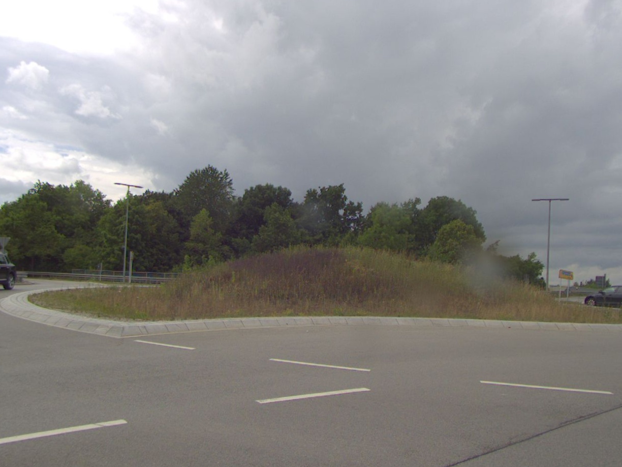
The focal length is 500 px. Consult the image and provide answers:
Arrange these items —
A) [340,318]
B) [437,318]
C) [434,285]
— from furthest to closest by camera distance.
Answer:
1. [434,285]
2. [437,318]
3. [340,318]

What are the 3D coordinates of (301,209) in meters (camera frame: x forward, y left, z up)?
(71.87, 1.59, 3.30)

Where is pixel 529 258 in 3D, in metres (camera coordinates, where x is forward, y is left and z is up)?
(76.86, -31.56, -3.53)

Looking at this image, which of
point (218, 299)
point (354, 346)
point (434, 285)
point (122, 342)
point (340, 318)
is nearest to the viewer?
point (122, 342)

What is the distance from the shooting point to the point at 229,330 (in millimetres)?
10637

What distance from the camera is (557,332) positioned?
515 inches

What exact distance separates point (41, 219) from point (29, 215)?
37.7ft

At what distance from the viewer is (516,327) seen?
1380 centimetres

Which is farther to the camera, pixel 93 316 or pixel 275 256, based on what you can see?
pixel 275 256

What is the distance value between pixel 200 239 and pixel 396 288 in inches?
1752

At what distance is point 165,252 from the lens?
60210 millimetres

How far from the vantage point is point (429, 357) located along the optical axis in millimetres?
8480

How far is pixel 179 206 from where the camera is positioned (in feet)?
212

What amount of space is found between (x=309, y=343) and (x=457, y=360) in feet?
8.45

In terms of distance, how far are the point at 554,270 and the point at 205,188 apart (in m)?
46.2

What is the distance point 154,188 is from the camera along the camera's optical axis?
69153 mm

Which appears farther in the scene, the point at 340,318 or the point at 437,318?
the point at 437,318

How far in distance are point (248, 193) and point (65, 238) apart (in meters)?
26.3

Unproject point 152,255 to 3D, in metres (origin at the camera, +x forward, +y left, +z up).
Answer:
(58.64, 19.12, -2.47)

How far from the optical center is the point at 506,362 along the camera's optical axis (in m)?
8.58

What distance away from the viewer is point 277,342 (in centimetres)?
928

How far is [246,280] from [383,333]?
9246mm

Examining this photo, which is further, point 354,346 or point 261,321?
point 261,321
